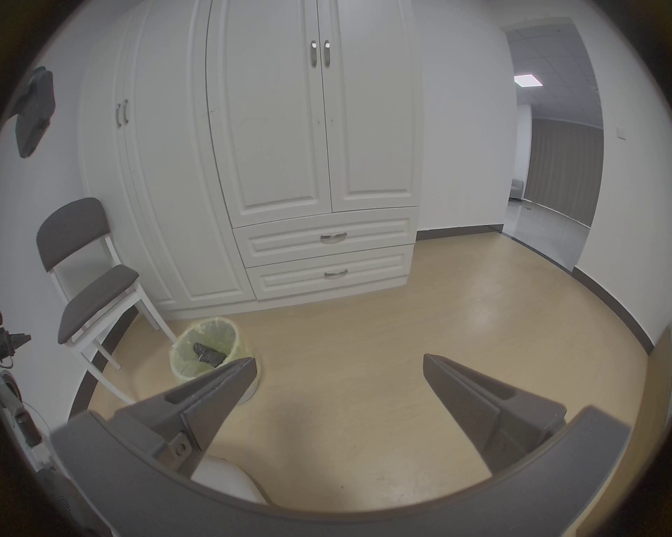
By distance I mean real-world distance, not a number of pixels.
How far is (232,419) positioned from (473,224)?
223.7 cm

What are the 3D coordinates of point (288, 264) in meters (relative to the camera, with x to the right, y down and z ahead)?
(-0.205, -0.018, 0.773)

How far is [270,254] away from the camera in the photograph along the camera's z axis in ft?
2.39

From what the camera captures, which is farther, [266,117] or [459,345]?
[459,345]

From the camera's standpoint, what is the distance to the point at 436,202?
134.2 centimetres

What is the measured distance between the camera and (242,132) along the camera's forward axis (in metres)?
0.48

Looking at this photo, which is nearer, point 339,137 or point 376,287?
point 339,137

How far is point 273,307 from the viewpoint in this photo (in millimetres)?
892

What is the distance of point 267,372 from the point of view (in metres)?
0.60

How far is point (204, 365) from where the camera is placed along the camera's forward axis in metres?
0.40

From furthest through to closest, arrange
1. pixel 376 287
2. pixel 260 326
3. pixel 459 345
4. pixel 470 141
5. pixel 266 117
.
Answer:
1. pixel 470 141
2. pixel 376 287
3. pixel 260 326
4. pixel 459 345
5. pixel 266 117

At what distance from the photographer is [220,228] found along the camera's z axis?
0.63 m

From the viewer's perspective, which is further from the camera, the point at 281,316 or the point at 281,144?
the point at 281,316

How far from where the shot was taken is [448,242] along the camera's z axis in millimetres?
1460

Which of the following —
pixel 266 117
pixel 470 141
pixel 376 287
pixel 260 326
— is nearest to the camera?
pixel 266 117

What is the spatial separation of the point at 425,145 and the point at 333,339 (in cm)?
141.0

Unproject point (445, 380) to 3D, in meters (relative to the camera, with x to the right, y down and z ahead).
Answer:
(0.051, 0.051, 0.068)

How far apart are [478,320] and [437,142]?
1252 mm

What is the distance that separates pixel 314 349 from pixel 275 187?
0.64 m

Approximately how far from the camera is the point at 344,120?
0.52 meters

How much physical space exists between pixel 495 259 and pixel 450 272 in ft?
1.82

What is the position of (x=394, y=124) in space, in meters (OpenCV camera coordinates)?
(0.221, -0.541, 0.552)

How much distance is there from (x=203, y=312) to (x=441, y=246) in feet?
5.76
